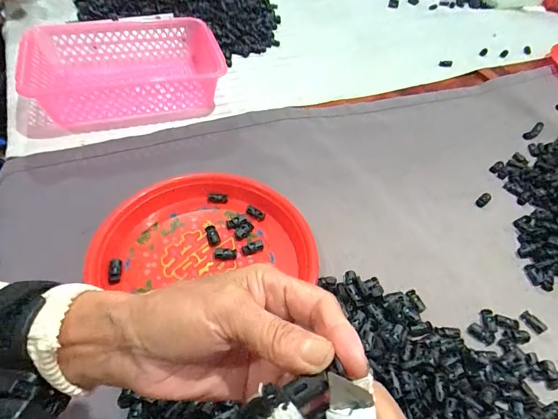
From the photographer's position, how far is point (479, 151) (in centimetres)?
63.3

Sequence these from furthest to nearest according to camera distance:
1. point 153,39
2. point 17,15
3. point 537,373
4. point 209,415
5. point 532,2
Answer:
1. point 532,2
2. point 17,15
3. point 153,39
4. point 537,373
5. point 209,415

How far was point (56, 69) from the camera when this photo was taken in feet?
2.16

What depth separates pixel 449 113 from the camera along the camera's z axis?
0.69m

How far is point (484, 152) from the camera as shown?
0.63m

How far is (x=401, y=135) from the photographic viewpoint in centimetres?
64.0

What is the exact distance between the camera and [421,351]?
38.8 centimetres

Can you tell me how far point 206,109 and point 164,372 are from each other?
1.772 feet

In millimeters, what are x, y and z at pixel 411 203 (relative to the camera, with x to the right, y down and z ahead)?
(199, -9, 549)

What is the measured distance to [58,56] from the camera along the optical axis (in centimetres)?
66.0

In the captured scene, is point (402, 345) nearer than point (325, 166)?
Yes

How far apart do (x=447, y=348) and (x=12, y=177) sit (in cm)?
59.3

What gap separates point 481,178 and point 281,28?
58.8cm

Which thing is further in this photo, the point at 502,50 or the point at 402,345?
the point at 502,50

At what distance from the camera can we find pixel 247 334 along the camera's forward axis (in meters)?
0.17

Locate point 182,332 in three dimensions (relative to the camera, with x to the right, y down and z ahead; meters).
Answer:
(-0.044, 0.056, 0.167)

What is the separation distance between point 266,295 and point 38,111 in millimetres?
610

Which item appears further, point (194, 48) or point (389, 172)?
point (194, 48)

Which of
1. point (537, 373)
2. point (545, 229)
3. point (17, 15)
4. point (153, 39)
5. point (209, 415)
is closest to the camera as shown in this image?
point (209, 415)

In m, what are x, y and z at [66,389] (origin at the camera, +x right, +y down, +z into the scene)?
(-0.119, 0.101, 0.205)

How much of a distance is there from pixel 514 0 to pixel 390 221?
952 mm

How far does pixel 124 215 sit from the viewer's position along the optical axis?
46.0 centimetres

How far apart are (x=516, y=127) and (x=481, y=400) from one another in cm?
53.7
